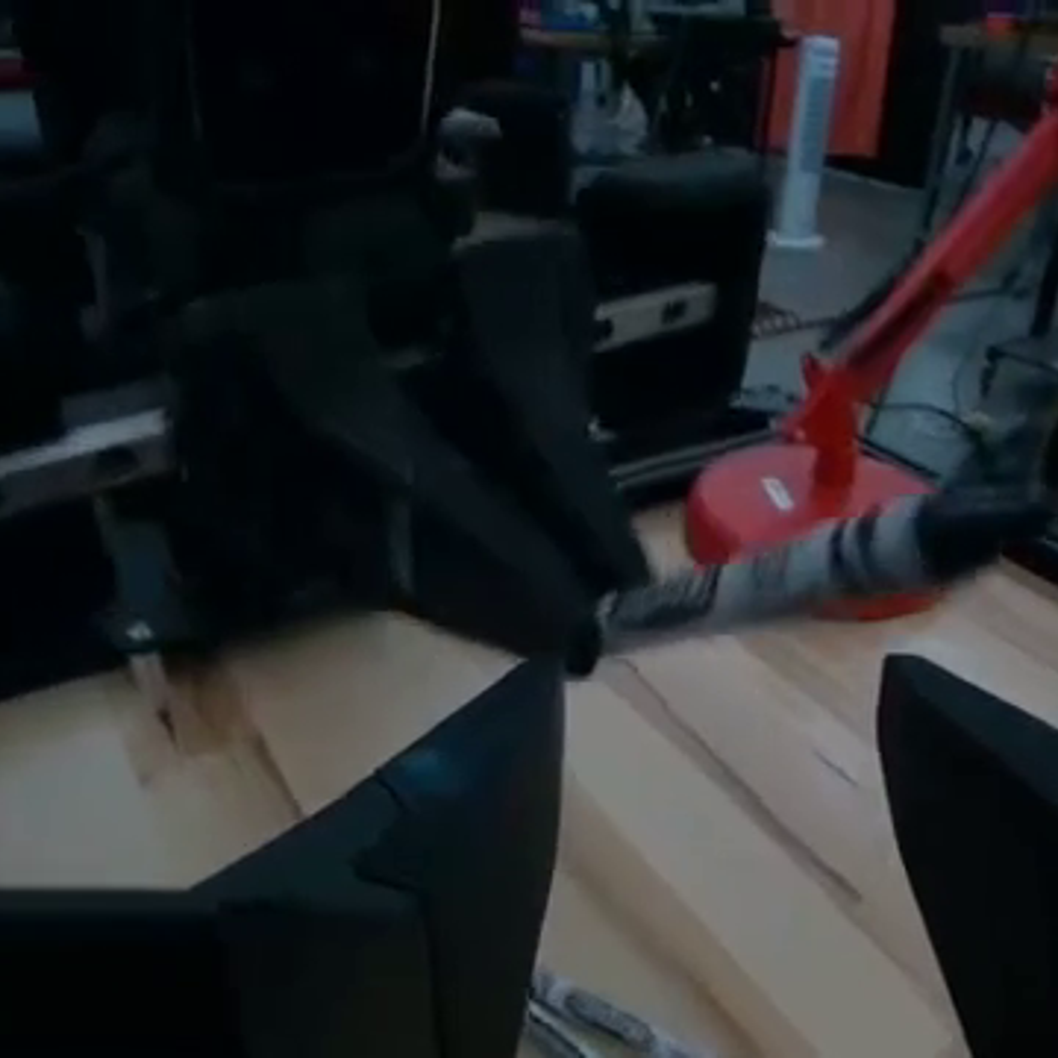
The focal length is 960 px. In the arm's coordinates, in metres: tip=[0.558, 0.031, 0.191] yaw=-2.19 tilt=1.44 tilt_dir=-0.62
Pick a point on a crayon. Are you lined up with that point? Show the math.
Crayon: at (815, 568)
Where the gripper would land if lowered vertically: (725, 695)
Offset right in the image ≈ 0.007 m
Offset up in the image ≈ -0.006 m (measured parallel to the ground, though from here the point appears above the landing spot)
Image right, in the arm's axes = (cos(yaw), sin(yaw)) = (cos(-2.19), sin(-2.19)) = (-0.580, -0.814)
Image up, in the arm's axes = (-sin(yaw), cos(yaw)) = (0.814, -0.580)
Move = offset right * image right + offset up * image up = 0.007 * (-0.580, -0.814) + (-0.006) * (0.814, -0.580) = (-0.009, -0.002) m
Target = tip + move = (0.558, 0.031) + (-0.009, -0.002) = (0.549, 0.029) m
Length of the move = sqrt((-0.009)^2 + (-0.002)^2) = 0.009 m
Lined up (within 0.02 m)? 0.009 < 0.02, so yes
